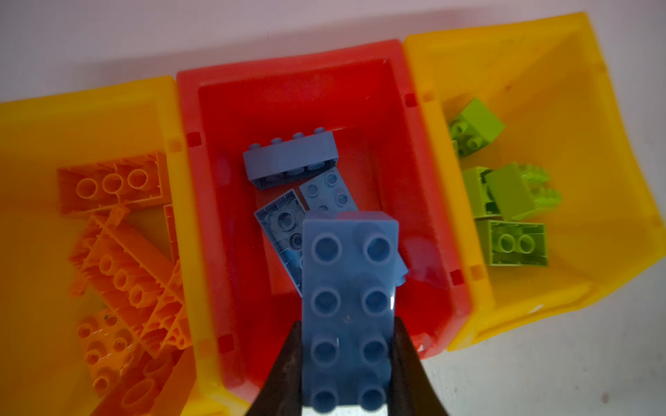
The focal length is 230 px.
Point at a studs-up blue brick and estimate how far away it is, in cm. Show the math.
Pixel: (338, 341)
Edges: (302, 311), (394, 312)
Size in pixels = sqrt((394 - 302)^2 + (312 - 311)^2) = 92 px
Real size ≈ 2.9 cm
Depth = focal length * real size / size in pixels = 230 * 2.9 / 92 = 7.2 cm
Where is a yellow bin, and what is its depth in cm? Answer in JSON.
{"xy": [532, 67], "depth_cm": 16.6}
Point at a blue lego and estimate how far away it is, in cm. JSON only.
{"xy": [281, 217], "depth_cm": 16.6}
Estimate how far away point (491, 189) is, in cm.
16.1
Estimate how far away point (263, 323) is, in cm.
14.3
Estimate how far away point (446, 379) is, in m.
0.186
